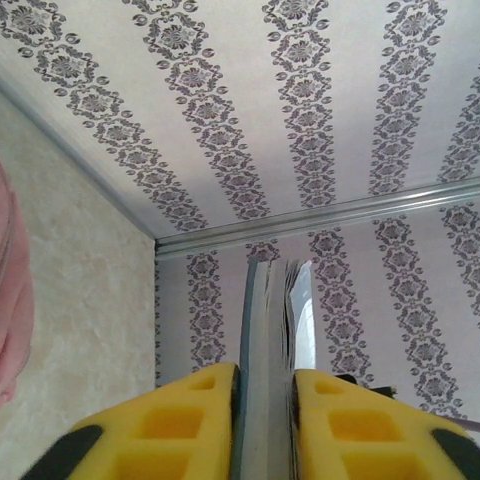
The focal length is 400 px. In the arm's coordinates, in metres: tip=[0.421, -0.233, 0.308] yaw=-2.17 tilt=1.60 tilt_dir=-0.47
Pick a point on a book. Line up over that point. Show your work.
Book: pixel (270, 320)
Where the gripper would land: left of the image
Gap right in the image ≈ -0.014 m, after correcting for the viewing angle (in raw pixels, the point is right of the landing spot)
Gap up in the image ≈ 0.008 m
Image right, in the arm's axes = (cos(yaw), sin(yaw)) = (cos(-2.17), sin(-2.17)) = (-0.564, -0.826)
Image up, in the arm's axes = (-sin(yaw), cos(yaw)) = (0.826, -0.564)
Move = gap right * image right + gap up * image up = -0.014 * (-0.564, -0.826) + 0.008 * (0.826, -0.564) = (0.015, 0.007) m
Target = tip + move = (0.421, -0.233) + (0.015, 0.007) = (0.436, -0.226) m
Length of the move = sqrt(0.015^2 + 0.007^2) = 0.017 m
Lined up before the move (within 0.02 m)? 0.017 < 0.02, so yes
